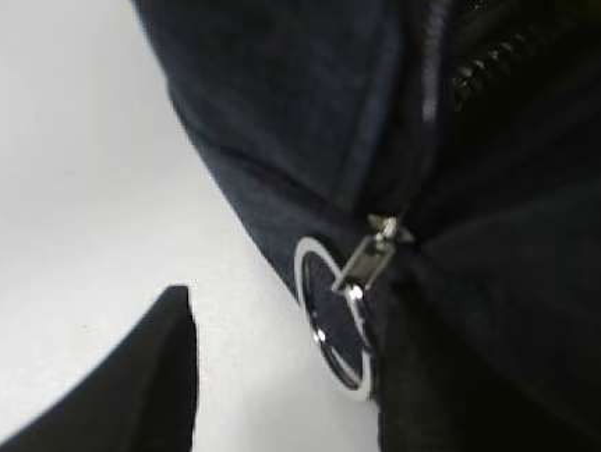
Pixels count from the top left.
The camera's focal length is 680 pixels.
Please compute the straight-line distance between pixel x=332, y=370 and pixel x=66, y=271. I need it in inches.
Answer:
3.2 in
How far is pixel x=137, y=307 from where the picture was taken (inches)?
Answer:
7.6 in
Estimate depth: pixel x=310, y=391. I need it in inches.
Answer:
7.4 in
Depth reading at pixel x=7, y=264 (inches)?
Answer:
7.9 in
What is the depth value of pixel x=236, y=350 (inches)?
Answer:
7.5 in
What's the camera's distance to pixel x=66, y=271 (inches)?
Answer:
7.8 in
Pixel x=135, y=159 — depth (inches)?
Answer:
8.1 in
